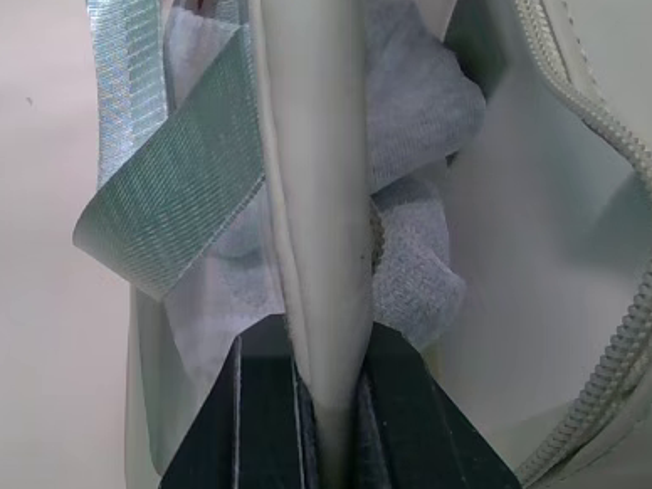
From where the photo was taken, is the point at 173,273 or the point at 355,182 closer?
the point at 355,182

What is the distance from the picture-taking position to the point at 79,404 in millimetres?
201

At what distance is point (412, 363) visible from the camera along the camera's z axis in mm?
74

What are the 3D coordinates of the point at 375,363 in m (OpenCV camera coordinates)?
(0.005, 0.013, 0.073)

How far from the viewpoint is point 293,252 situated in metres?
0.070

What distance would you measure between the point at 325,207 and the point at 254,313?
0.062 m

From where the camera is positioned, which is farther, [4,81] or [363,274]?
[4,81]

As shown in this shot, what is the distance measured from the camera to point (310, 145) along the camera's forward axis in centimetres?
7.0

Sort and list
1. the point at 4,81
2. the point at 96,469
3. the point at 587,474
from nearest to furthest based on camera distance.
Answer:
the point at 587,474
the point at 96,469
the point at 4,81

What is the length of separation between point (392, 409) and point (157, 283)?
7.9 centimetres

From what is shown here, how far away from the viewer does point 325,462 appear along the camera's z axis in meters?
0.072

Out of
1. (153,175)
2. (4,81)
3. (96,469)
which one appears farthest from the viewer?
(4,81)

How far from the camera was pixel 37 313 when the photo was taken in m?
0.211

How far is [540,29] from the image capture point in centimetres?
10.5

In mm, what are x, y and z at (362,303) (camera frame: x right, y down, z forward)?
(4, 6, 71)

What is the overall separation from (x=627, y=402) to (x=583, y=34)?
2.16 inches

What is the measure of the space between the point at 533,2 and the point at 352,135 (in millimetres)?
52

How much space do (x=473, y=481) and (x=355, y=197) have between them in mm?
30

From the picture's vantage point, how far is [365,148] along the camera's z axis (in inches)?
2.91

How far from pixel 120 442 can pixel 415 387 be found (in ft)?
0.507

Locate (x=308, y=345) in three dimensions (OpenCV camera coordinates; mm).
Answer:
(-2, 11, 71)

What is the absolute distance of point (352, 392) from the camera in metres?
0.072

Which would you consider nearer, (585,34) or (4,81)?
(585,34)
